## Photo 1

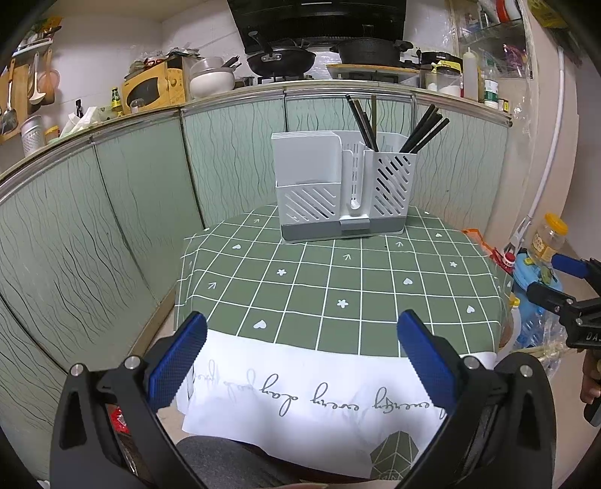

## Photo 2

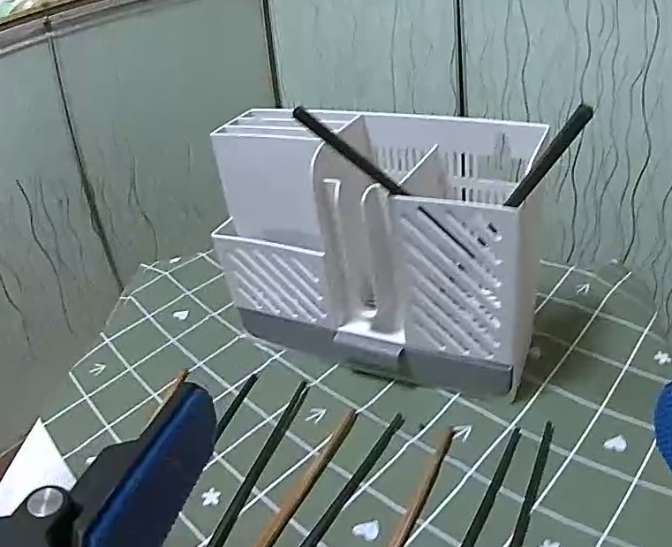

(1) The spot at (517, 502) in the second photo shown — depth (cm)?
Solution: ~30.6 centimetres
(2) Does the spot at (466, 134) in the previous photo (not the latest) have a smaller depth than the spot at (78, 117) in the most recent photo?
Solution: Yes
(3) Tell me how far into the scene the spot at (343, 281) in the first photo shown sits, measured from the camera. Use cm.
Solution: ~33.1 centimetres
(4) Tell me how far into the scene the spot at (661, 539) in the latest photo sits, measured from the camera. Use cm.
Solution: ~25.3 centimetres
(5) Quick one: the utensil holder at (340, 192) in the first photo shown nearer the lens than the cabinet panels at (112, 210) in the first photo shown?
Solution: Yes
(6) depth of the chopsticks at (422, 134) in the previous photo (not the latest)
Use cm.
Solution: ~30.0 centimetres
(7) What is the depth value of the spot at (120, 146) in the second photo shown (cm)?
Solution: ~89.0 centimetres
